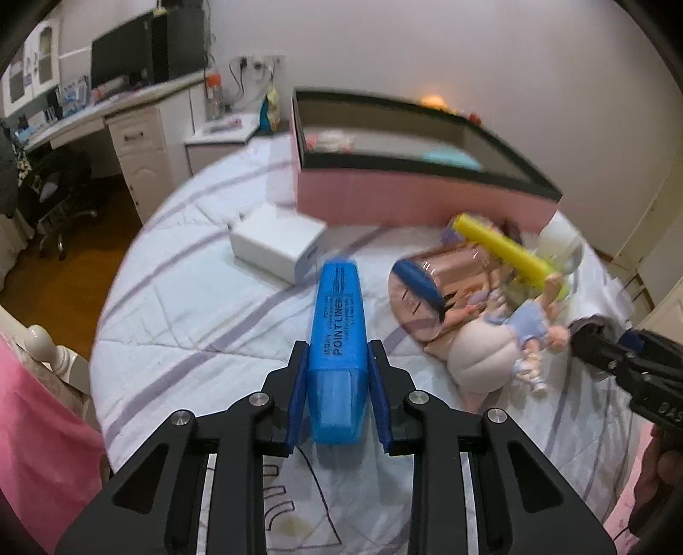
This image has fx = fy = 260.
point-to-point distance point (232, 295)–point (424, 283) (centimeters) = 10.4
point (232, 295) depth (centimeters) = 14.3
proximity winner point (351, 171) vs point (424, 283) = point (424, 283)
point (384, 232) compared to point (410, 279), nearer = point (410, 279)
